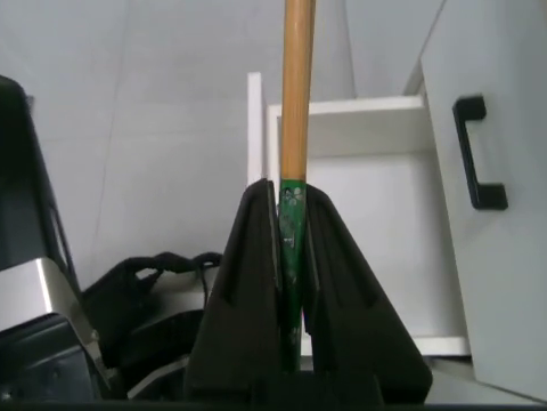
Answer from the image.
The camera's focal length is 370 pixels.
Operator: From this vantage point, how far off is the surface at (145, 96)?
Robot: 1115 millimetres
Operator: From this vantage point, how far off is the surface at (30, 42)?
Robot: 1258 millimetres
Operator: From this vantage point, how far off is the surface at (378, 146)?
Robot: 577 millimetres
Operator: From this vantage point, how far off is the surface at (426, 145)?
Robot: 576 millimetres
Operator: From this vantage point, how far off is the surface at (121, 180)?
Robot: 1042 millimetres
Operator: From this vantage point, how far off is the surface at (447, 102)?
Robot: 369 millimetres
Operator: At what distance from the camera does the surface at (178, 183) appear?
Robot: 1010 millimetres
